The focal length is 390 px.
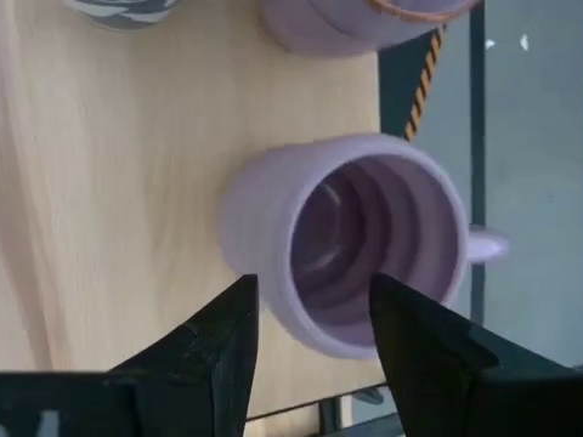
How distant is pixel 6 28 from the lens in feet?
0.985

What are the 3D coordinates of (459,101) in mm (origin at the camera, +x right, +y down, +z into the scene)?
(620, -433, 1470)

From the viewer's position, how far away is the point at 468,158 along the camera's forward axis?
1.514 metres

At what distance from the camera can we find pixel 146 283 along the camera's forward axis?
22.0 cm

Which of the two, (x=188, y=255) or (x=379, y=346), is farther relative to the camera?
(x=188, y=255)

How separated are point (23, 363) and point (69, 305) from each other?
0.599 ft

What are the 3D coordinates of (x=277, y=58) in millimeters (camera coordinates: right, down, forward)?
(-8, -93, 229)

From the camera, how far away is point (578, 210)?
1749 millimetres

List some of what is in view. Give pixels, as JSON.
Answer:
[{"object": "pale purple mug", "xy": [345, 243]}]

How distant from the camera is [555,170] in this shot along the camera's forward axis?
167.0 centimetres

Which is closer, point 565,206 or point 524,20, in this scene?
point 524,20

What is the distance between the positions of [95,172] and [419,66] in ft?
4.827

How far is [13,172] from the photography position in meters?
0.313

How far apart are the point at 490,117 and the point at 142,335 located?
161.4cm

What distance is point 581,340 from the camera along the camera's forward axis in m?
1.856

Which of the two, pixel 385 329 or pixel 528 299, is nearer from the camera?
pixel 385 329

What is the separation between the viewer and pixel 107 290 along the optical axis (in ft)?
0.700

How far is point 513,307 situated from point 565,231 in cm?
41.4
